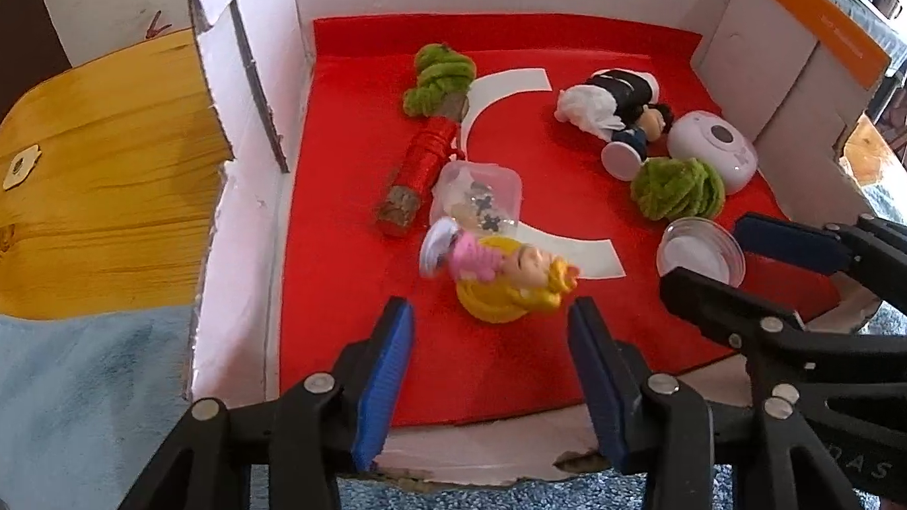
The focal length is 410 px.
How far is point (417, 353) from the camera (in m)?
0.133
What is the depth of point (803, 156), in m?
0.183
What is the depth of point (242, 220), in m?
0.122
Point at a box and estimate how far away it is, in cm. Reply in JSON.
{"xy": [788, 69], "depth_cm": 18.4}
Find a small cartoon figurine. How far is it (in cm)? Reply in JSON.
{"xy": [502, 277], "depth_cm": 12.4}
